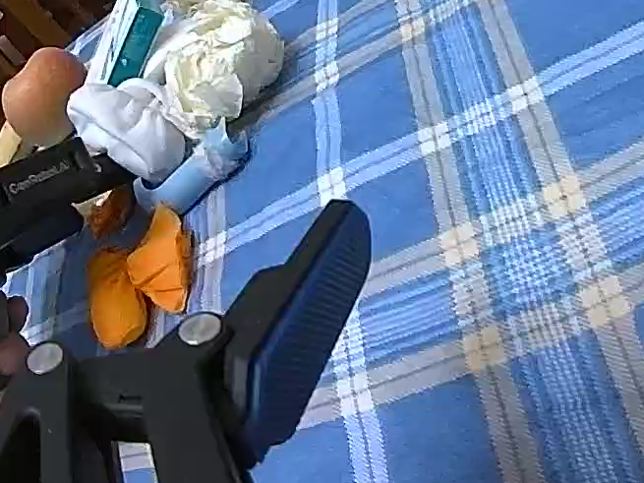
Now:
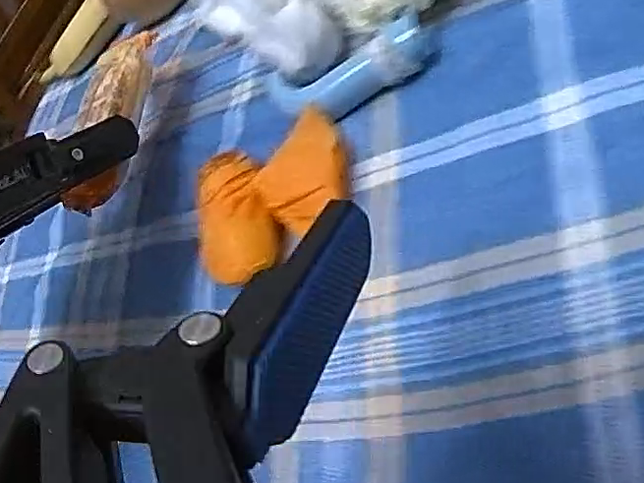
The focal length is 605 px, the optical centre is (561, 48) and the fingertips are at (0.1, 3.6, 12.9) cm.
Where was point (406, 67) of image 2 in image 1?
[226, 165]
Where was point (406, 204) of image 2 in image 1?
[229, 273]
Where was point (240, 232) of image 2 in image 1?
[118, 304]
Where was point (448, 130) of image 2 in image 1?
[257, 212]
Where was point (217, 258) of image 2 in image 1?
[104, 326]
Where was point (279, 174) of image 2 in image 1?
[141, 259]
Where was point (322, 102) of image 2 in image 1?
[169, 200]
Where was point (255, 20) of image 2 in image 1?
[114, 137]
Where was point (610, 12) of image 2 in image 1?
[370, 101]
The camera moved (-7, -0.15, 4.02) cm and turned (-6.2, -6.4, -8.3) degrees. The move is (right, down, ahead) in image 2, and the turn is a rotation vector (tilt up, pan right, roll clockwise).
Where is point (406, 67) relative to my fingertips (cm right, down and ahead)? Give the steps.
In image 1: (226, 165)
Lens distortion: too large to triangulate
Estimated depth ≈ 21.4 cm
Right of the camera = (x - centre x) * depth / focal length = (406 - 561) * 21.4 / 605 = -5.5 cm
Down from the camera = (y - centre y) * depth / focal length = (67 - 48) * 21.4 / 605 = 0.7 cm
From the fingertips = (right, down, depth) - fingertips = (-5.5, 0.7, 21.4) - (0.1, 3.6, 12.9) = (-5.6, -2.9, 8.5) cm
Between the fingers? no
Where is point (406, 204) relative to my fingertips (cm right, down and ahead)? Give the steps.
In image 1: (229, 273)
Lens distortion: too large to triangulate
Estimated depth ≈ 18.8 cm
Right of the camera ≈ -5.0 cm
Down from the camera ≈ 5.1 cm
From the fingertips = (right, down, depth) - fingertips = (-5.0, 5.1, 18.8) - (0.1, 3.6, 12.9) = (-5.1, 1.5, 5.9) cm
Between the fingers? no
